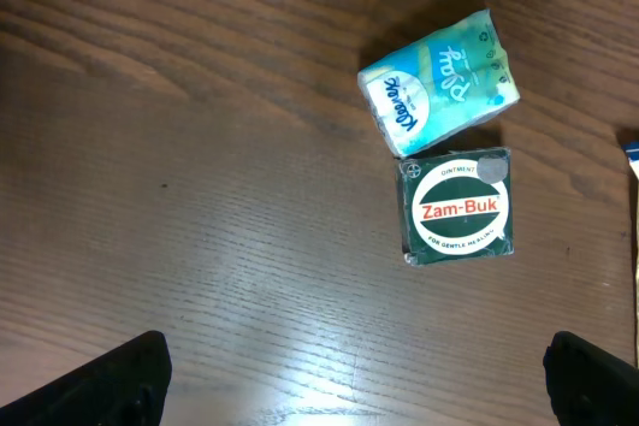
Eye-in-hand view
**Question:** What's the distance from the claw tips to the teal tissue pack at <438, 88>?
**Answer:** Around 0.154 metres.

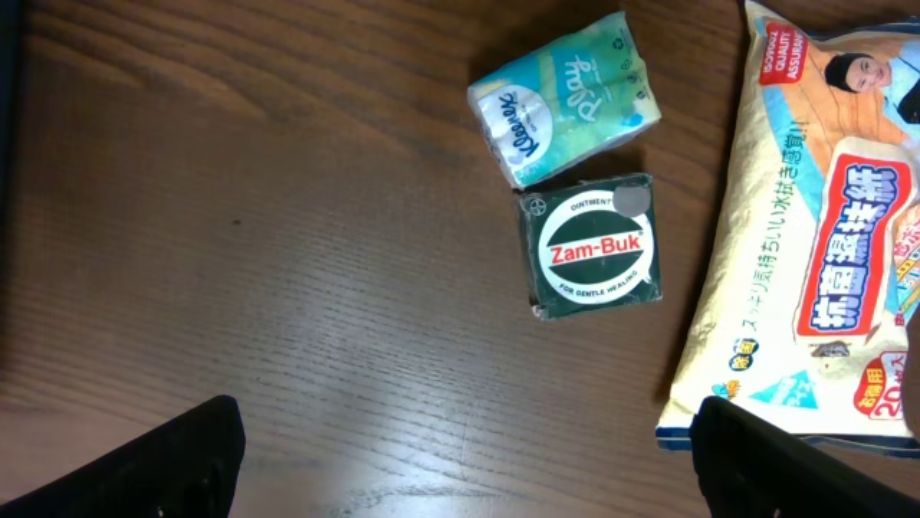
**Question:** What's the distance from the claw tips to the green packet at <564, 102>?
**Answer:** Around 0.155 metres.

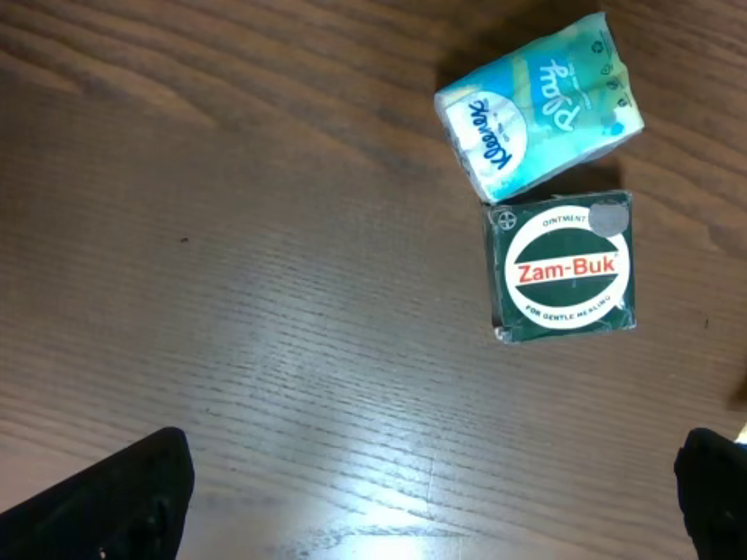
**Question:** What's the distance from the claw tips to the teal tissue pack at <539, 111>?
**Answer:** Around 0.154 metres.

